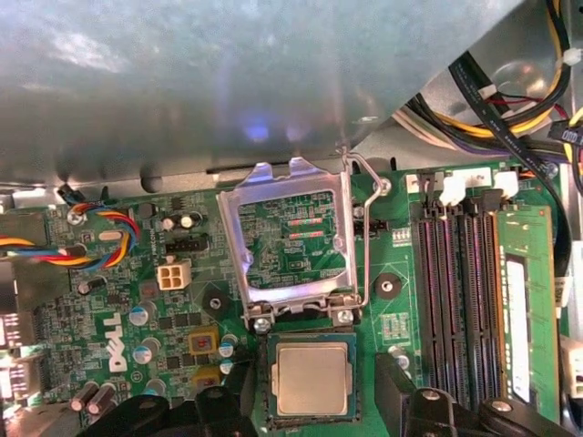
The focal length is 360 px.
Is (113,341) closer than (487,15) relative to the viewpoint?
No

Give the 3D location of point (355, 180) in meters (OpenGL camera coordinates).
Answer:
(0.028, 0.018, -0.156)

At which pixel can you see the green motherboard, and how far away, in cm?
[181,310], 15.9 cm

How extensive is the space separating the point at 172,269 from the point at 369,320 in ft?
0.29

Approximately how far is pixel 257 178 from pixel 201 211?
0.04m

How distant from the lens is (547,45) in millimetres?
163

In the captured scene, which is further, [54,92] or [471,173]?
[471,173]

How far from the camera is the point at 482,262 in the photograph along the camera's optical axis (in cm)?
15.1

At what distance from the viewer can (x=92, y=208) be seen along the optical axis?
13.8 centimetres

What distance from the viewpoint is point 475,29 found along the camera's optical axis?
0.140 feet

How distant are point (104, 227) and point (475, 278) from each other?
161 millimetres

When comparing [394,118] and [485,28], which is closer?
[485,28]

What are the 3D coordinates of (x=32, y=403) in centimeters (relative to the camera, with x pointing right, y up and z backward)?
(-11.5, -8.0, -15.8)

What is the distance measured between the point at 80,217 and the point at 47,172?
39 millimetres

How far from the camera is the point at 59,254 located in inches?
3.69

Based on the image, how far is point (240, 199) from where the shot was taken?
13.3 centimetres

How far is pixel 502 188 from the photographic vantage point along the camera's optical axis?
13.5 cm

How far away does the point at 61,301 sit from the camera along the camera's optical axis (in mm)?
158
